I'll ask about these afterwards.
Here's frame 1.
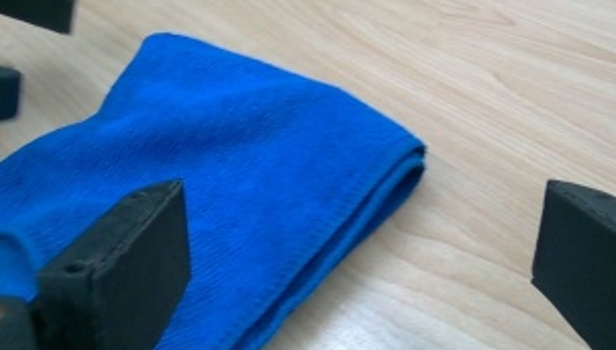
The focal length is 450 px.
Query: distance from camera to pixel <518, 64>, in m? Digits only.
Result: 0.235
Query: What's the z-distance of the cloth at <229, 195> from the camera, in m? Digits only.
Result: 0.182
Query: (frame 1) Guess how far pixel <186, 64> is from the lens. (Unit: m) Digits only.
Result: 0.213
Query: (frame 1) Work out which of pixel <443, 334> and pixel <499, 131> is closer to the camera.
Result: pixel <443, 334>
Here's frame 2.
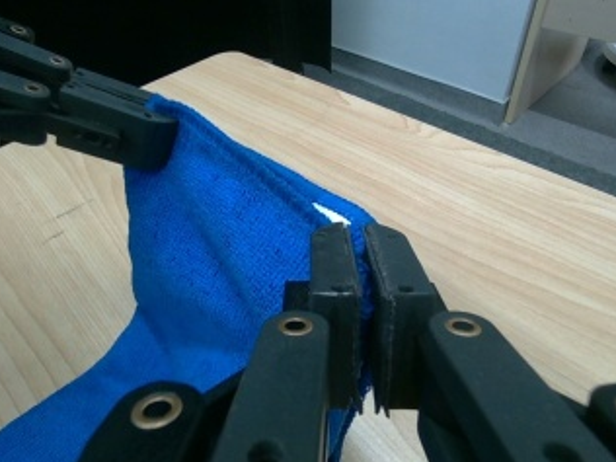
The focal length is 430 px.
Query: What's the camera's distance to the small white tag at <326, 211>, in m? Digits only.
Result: 0.112
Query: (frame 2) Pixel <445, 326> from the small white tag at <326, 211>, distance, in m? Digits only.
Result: 0.053
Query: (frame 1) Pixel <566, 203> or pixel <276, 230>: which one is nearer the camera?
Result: pixel <566, 203>
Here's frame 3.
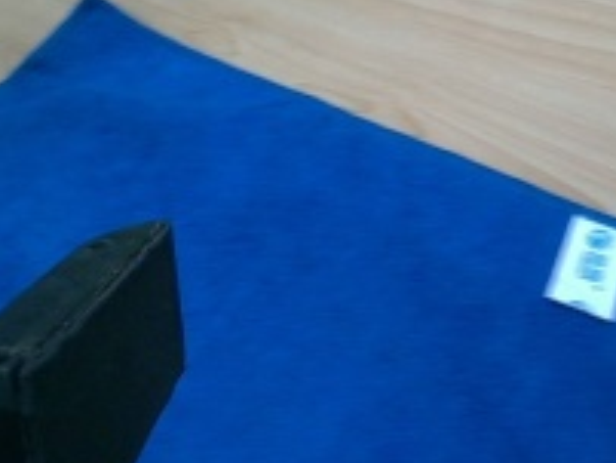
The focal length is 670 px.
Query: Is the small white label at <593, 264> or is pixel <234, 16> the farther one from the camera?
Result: pixel <234, 16>
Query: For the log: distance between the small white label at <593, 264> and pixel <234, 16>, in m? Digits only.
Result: 0.201
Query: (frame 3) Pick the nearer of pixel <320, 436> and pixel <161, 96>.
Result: pixel <320, 436>
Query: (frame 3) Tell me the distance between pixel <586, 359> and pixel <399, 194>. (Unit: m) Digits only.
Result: 0.085
